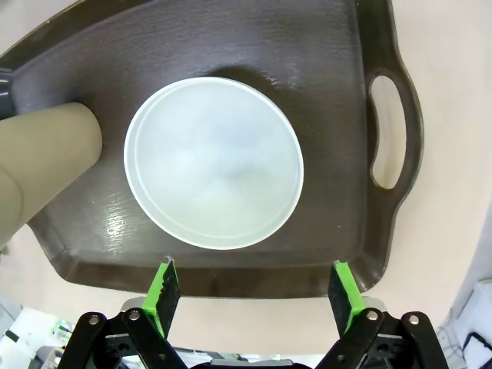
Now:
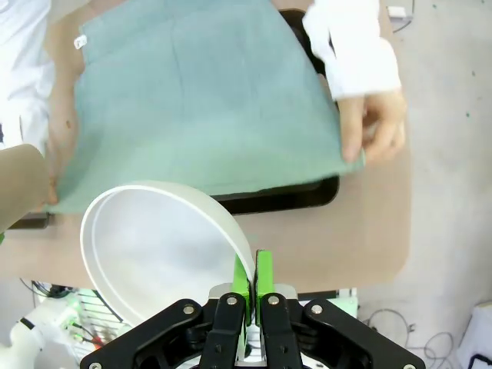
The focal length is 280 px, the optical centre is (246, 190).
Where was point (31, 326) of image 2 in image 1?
[16, 338]
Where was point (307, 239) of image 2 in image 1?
[324, 311]
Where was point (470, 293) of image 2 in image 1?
[475, 268]
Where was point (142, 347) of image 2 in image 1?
on the gripper
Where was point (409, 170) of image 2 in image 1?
[481, 231]
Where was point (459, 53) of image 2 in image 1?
out of view
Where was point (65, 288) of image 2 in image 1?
hidden
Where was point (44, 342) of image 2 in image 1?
[32, 352]
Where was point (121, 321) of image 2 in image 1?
hidden
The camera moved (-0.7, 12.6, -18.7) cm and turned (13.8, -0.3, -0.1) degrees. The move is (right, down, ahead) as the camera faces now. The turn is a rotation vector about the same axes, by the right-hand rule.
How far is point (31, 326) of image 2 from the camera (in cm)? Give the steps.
Same point in image 1: (16, 338)
Lens distortion: too large to triangulate
Depth ~ 59.3 cm
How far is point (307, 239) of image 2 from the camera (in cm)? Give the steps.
Same point in image 1: (324, 311)
Lens distortion: too large to triangulate
Depth ~ 43.8 cm
